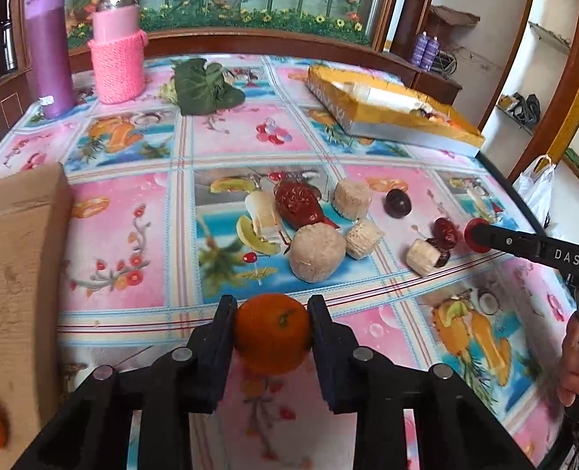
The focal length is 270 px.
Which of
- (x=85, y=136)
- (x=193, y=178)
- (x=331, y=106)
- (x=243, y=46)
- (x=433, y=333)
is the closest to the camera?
(x=433, y=333)

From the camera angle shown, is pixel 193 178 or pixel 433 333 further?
pixel 193 178

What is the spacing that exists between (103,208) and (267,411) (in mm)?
190

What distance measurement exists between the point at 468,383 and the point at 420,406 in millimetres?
127

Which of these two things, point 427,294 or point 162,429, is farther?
point 427,294

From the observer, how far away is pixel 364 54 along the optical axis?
1.139 meters

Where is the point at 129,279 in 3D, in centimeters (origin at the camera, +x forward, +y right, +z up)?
(15.0, -10.2, -2.9)

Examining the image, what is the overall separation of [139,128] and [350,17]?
1.358 m

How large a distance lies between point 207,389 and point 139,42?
1.322 ft

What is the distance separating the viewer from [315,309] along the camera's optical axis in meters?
0.107

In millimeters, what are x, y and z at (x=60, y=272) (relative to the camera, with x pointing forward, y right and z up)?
(135, -158, -27)

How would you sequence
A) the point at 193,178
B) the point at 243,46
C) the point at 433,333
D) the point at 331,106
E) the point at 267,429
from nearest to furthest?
the point at 267,429
the point at 433,333
the point at 193,178
the point at 331,106
the point at 243,46

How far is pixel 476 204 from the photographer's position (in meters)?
0.290

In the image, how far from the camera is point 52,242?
126 millimetres

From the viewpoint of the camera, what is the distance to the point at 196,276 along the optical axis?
16.2cm

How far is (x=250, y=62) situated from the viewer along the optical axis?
0.424 meters

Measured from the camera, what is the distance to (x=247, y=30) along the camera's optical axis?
93.6 centimetres

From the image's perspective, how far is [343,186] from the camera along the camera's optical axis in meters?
0.207

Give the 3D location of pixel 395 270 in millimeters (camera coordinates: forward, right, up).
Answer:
(195, 81, -28)

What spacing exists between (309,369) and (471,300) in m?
0.157

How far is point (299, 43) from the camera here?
1.023 meters

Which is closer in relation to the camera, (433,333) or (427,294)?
(433,333)

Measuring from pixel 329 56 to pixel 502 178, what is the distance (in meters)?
1.097
